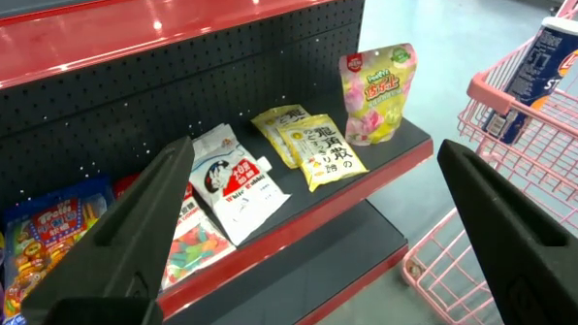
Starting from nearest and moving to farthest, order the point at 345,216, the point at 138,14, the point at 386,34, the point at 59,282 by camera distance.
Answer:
the point at 59,282 < the point at 138,14 < the point at 345,216 < the point at 386,34

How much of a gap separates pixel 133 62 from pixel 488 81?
0.625 m

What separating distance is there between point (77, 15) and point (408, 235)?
3.558 feet

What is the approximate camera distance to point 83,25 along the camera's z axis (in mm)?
233

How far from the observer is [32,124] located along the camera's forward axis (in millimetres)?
534

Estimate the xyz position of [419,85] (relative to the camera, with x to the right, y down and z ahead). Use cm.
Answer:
(78.2, -45.8, 190.8)

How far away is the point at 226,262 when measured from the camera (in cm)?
54.0

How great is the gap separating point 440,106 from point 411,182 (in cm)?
76.6

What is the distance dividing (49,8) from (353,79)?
50.3cm

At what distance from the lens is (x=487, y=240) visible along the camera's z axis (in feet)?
0.334

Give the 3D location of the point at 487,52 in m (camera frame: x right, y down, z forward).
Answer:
(1.374, -0.759, 2.191)

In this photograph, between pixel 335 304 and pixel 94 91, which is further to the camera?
pixel 335 304

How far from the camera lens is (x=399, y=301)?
93.6 centimetres

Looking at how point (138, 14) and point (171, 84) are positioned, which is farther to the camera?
point (171, 84)

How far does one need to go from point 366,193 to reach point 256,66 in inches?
14.40

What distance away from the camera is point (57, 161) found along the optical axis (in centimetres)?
58.7

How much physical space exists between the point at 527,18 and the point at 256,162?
290.2cm

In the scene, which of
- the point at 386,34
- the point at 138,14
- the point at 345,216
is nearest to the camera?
the point at 138,14

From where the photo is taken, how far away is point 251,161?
629mm

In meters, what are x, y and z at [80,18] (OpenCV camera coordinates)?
(-0.150, -0.103, 0.231)

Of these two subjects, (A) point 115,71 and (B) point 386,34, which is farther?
(B) point 386,34

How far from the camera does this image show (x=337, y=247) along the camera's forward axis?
3.057 ft

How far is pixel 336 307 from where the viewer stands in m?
0.887
